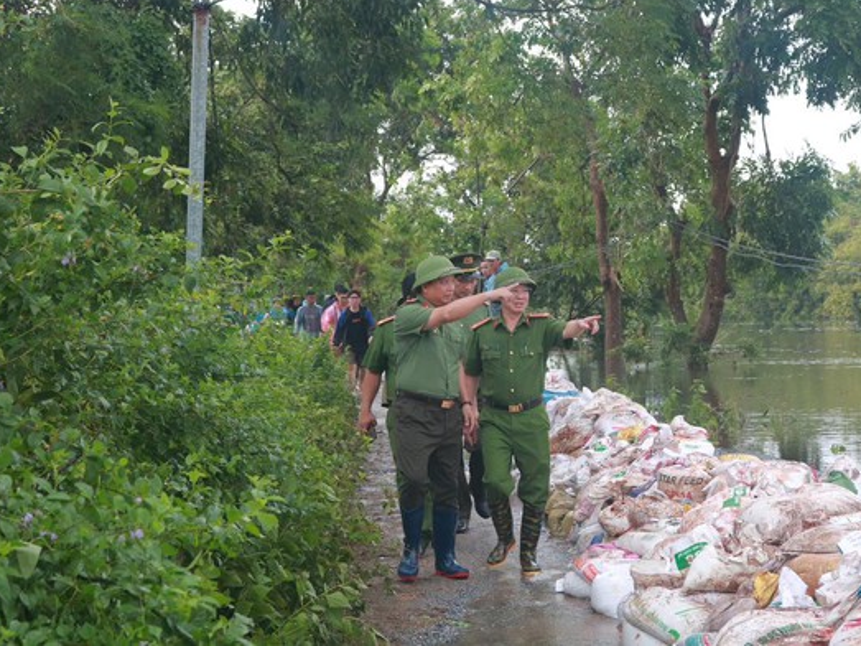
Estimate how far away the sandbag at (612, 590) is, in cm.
675.0
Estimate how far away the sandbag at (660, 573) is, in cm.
653.1
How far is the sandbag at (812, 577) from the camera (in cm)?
597.3
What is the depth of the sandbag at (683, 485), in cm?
852.3
